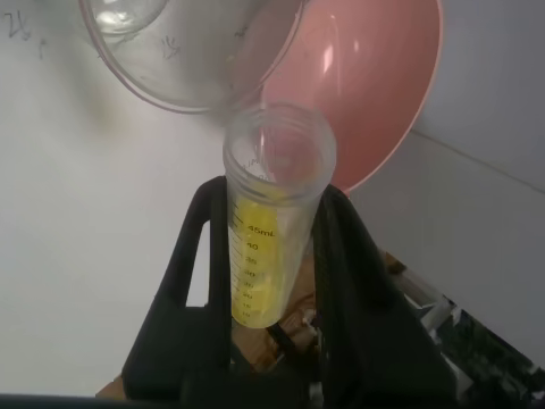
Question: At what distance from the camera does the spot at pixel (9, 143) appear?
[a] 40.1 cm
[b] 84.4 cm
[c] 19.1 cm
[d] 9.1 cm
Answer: c

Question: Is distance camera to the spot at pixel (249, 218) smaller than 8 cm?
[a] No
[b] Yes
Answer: a

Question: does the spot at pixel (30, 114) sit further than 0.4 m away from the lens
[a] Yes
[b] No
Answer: b

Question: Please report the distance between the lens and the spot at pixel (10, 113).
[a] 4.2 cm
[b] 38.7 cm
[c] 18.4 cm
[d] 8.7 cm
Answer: c

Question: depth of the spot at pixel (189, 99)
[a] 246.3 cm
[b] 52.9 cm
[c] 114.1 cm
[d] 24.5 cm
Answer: d

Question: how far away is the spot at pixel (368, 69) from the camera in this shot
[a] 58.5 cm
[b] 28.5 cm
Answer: b

